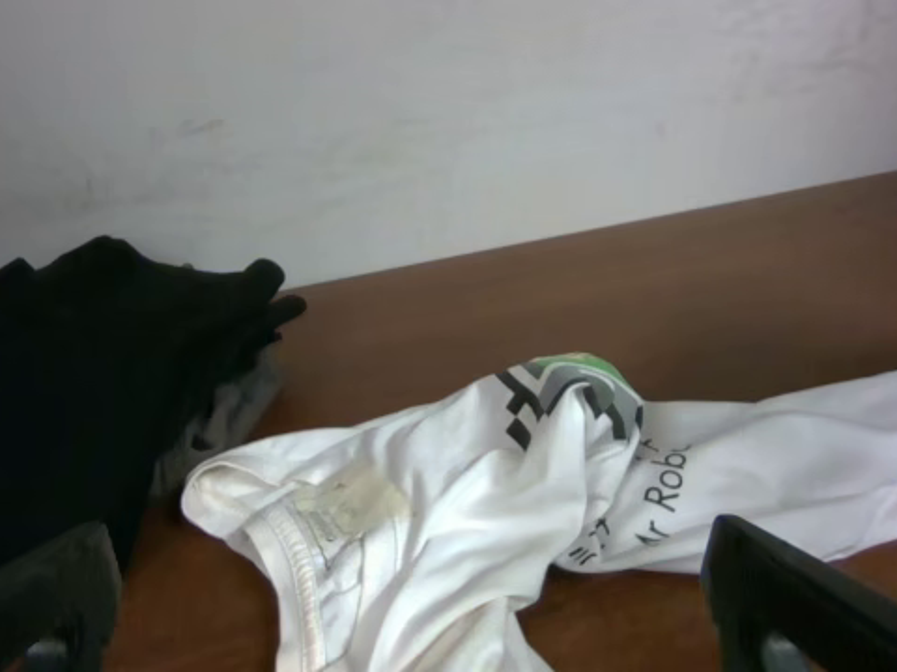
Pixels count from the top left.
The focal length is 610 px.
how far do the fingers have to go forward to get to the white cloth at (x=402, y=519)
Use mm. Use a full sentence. Moving straight along its axis, the tool tip reaches the level of the white cloth at (x=402, y=519) after 142 millimeters.
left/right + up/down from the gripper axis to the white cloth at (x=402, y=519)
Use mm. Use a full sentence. The sideways and vertical offset from the gripper's axis to the white cloth at (x=402, y=519) is 5 millimeters left and 125 millimeters down.
